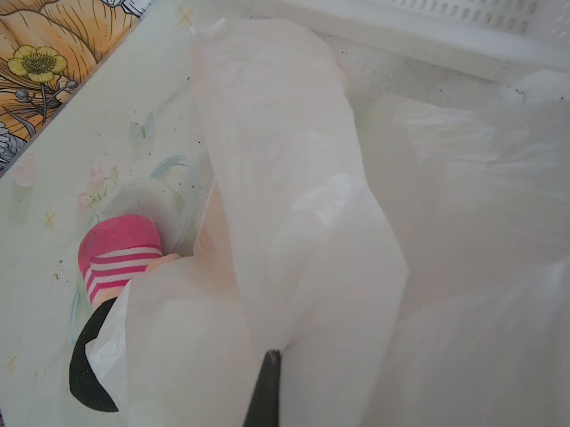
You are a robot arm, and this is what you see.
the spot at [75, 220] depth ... 413 mm
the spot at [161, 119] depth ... 376 mm
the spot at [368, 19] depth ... 188 mm
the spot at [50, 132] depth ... 442 mm
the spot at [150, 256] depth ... 321 mm
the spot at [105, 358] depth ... 243 mm
